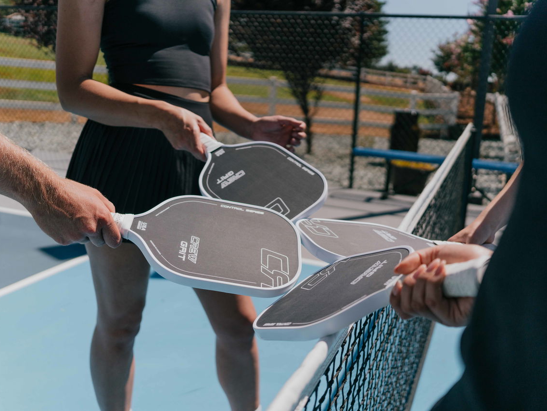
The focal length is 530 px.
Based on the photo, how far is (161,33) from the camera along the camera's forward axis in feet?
5.38

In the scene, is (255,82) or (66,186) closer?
(66,186)

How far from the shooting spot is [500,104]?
6.64 metres

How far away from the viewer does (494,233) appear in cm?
129

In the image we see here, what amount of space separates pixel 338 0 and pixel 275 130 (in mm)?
9571

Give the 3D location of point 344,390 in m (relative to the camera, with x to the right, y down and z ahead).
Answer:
(0.31, 0.81, 2.34)

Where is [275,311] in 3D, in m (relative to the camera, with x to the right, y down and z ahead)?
(0.00, 0.21, 1.07)

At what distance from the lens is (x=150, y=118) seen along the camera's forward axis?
152 cm

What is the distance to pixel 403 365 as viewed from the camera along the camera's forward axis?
2.13 m

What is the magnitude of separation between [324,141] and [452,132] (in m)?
2.39

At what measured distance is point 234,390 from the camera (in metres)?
1.83

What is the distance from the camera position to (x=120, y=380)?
5.94ft

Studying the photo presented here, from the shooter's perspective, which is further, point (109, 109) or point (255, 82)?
point (255, 82)

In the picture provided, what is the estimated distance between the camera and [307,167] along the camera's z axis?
163 cm

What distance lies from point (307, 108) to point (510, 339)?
28.0ft

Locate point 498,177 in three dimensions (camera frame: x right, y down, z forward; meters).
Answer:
(3.07, -0.38, 7.23)

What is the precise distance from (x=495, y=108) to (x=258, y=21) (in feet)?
13.3

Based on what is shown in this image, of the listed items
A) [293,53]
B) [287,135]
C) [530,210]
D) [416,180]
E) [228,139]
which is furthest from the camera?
[228,139]

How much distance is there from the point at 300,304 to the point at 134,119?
805mm

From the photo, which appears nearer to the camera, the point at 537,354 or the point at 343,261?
the point at 537,354

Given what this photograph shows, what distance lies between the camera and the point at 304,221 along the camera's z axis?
1434 mm

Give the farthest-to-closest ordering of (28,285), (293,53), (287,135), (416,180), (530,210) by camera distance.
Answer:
1. (293,53)
2. (416,180)
3. (28,285)
4. (287,135)
5. (530,210)

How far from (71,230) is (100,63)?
29.9 ft
